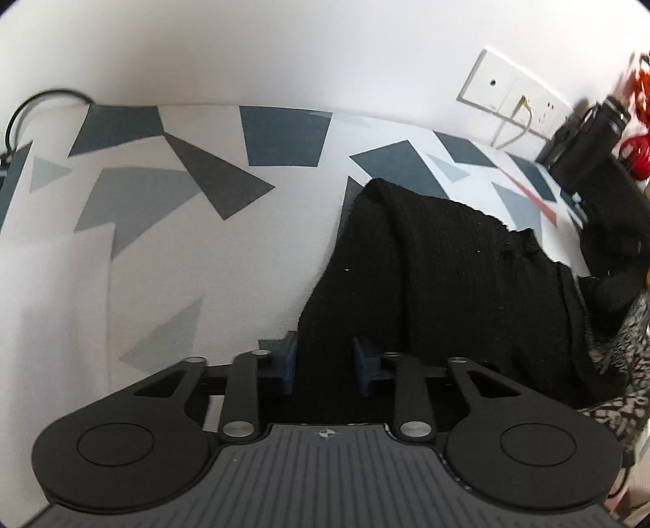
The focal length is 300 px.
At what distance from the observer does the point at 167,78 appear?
247 millimetres

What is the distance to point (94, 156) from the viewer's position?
0.681ft

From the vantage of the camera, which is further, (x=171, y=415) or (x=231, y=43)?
(x=231, y=43)

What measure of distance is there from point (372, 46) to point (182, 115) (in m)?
0.226

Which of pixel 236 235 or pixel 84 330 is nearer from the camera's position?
pixel 84 330

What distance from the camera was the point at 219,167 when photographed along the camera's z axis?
0.761 feet

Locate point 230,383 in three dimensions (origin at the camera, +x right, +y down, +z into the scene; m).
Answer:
(-0.027, 0.033, 0.080)

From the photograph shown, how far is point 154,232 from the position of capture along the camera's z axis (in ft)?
0.599

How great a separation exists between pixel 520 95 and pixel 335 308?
47.7 centimetres

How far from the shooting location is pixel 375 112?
1.172 ft

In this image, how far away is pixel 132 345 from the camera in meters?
0.140

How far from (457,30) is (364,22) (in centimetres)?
12.7

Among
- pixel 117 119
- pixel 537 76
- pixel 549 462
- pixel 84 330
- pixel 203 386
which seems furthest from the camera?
pixel 537 76

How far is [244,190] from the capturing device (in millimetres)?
224

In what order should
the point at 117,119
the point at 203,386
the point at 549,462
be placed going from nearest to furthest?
the point at 549,462 → the point at 203,386 → the point at 117,119

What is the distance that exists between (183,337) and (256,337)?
0.135 feet

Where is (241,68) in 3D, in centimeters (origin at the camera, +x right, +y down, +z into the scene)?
(-8.9, -21.8, 26.6)

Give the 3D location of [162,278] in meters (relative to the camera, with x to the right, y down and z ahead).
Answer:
(-0.099, 0.005, 0.166)

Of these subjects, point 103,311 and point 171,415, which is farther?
point 103,311

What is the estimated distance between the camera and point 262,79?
0.285m

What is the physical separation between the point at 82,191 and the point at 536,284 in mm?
392

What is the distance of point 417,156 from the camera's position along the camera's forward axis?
0.328 metres

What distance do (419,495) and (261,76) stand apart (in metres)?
0.361
